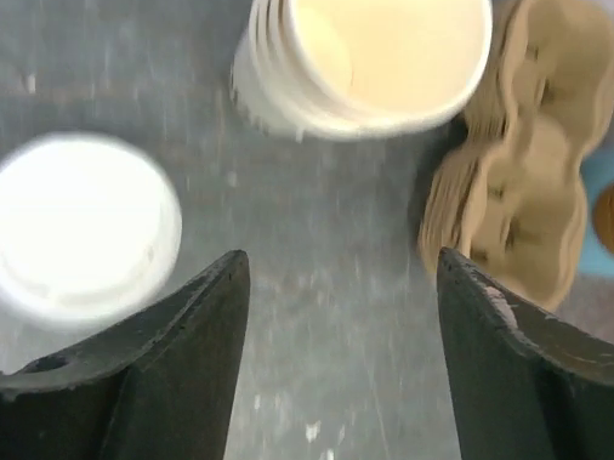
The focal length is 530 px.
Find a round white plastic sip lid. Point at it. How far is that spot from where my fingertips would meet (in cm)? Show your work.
Where the fingertips would meet: pixel (341, 263), depth ≈ 14.9 cm
Round white plastic sip lid: pixel (77, 219), depth ≈ 25.5 cm
Ahead = object depth - fingertip depth = 25.5 - 14.9 = 10.6 cm
Right of the fingertips ≈ -13.1 cm
Down from the fingertips ≈ -0.8 cm
Distance = √(ahead² + right² + down²) = √(10.6² + (-13.1)² + (-0.8)²) = 16.9 cm
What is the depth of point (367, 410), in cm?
37.3
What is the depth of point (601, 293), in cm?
47.3
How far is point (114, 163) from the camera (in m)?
0.262
